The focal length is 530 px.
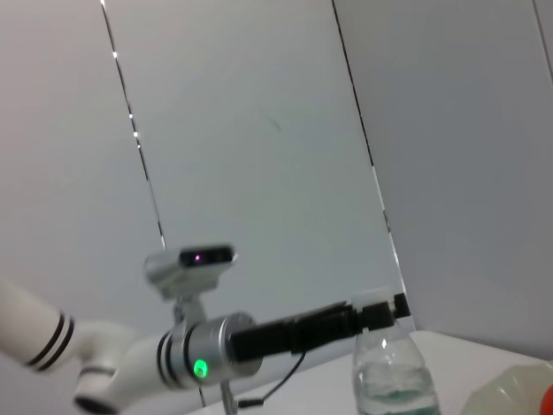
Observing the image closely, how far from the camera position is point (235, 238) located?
941 millimetres

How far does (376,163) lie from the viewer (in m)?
1.029

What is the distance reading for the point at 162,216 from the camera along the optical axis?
2.972ft

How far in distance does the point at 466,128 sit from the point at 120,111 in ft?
1.816

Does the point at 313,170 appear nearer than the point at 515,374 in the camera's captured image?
No

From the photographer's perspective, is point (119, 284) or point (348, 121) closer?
point (119, 284)

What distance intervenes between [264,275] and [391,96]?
38.9 centimetres

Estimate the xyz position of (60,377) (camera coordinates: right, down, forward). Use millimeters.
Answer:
(-332, 261, 835)

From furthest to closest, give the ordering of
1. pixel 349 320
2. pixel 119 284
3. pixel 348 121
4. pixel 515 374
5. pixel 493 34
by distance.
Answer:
pixel 348 121
pixel 119 284
pixel 493 34
pixel 515 374
pixel 349 320

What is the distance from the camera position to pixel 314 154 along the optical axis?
3.307ft

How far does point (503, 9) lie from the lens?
0.702 m

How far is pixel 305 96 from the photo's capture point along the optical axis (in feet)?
3.335

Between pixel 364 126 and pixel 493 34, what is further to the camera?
pixel 364 126

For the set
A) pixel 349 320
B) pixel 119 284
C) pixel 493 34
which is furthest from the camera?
pixel 119 284

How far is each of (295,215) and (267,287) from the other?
0.141m

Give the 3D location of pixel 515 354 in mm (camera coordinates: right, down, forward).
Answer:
(336, 207, 758)

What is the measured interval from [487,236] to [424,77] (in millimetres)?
271

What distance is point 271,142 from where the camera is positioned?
0.984 meters

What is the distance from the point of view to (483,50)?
2.437 ft

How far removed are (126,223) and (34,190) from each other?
0.486 ft

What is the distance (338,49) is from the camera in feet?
3.440

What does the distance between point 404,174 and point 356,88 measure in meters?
0.211

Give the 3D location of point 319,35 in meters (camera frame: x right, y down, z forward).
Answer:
(0.084, -0.332, 1.040)
